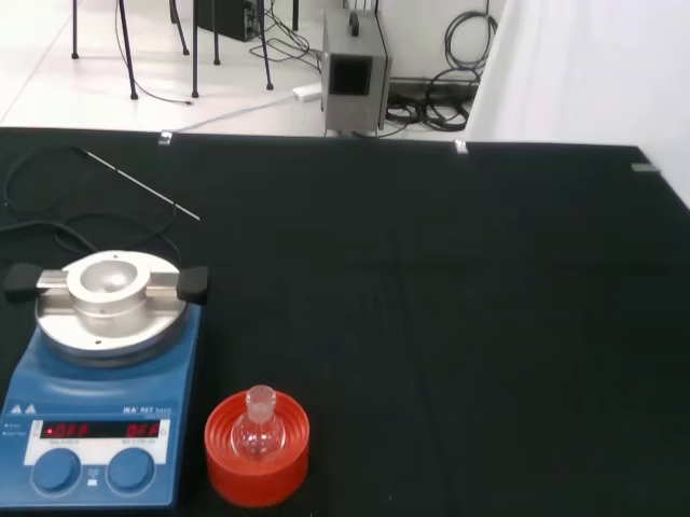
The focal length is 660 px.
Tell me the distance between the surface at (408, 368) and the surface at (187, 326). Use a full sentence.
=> The real-world distance between the surface at (408, 368) and the surface at (187, 326) is approximately 25 centimeters.
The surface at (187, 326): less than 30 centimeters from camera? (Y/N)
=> N.
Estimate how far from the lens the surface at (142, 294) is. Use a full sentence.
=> The camera sees the surface at (142, 294) at a depth of 64 centimeters.
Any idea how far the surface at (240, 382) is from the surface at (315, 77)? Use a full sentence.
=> The surface at (240, 382) and the surface at (315, 77) sit about 241 centimeters from each other.
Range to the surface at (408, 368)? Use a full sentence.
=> From the viewpoint of this photo, the surface at (408, 368) is 74 centimeters away.
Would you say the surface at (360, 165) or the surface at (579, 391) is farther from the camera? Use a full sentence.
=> Between the surface at (360, 165) and the surface at (579, 391), the more distant from the lens is the surface at (360, 165).
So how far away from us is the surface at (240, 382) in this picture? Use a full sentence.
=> The surface at (240, 382) is at a depth of 70 centimeters.
